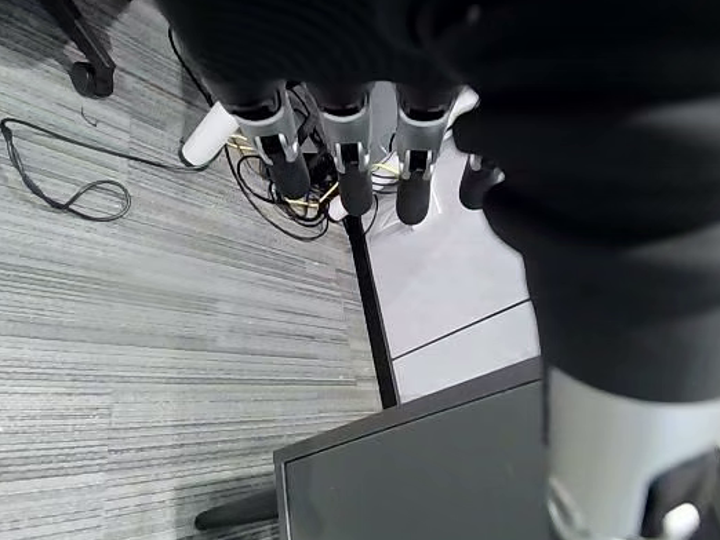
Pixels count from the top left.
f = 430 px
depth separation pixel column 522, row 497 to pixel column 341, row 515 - 10 centimeters.
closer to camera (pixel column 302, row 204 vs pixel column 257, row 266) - Pixel column 257, row 266.
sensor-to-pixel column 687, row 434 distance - 8 centimeters.
